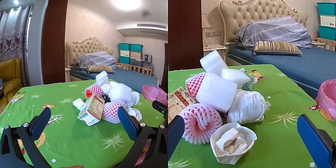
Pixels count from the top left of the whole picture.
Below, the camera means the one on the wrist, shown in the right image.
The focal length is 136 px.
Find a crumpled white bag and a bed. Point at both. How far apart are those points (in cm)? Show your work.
Crumpled white bag: at (247, 107), depth ~ 23.6 cm
Bed: at (307, 63), depth ~ 117.2 cm
Offset across the image ~ 65.4 cm
Depth offset = 117.2 - 23.6 = 93.6 cm
Straight-line distance = sqrt(offset across the image**2 + depth offset**2) = sqrt(65.4**2 + 93.6**2) = 114.2 cm
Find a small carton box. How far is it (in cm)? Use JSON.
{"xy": [168, 109], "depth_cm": 24.0}
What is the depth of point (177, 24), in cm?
80.7
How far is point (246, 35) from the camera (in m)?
1.81
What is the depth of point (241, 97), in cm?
24.0
